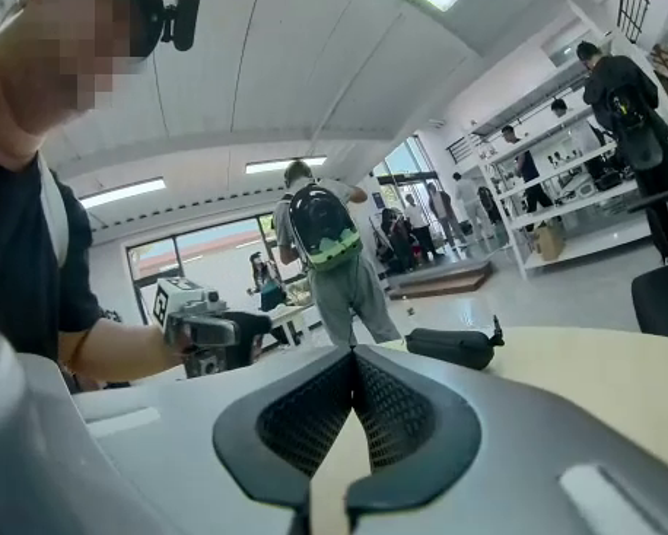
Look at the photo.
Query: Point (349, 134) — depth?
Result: 296.7 cm.
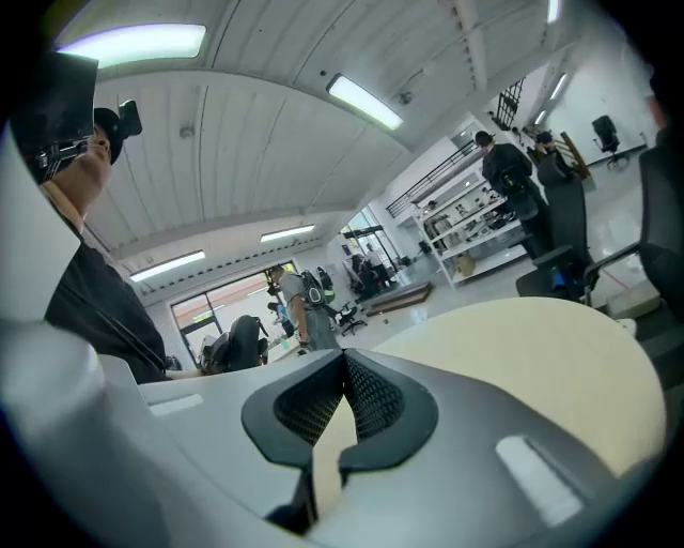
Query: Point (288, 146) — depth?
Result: 163.7 cm.
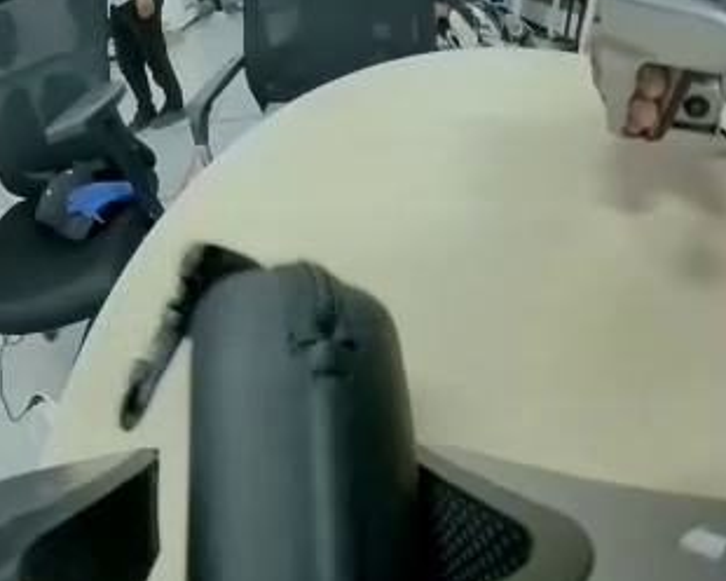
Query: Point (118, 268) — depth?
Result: 57.5 cm.
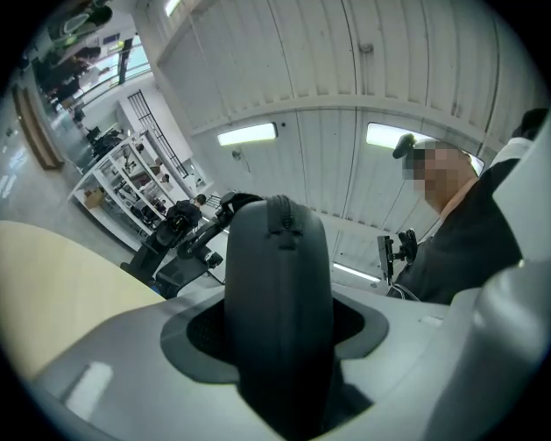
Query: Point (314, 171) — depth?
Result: 198.2 cm.
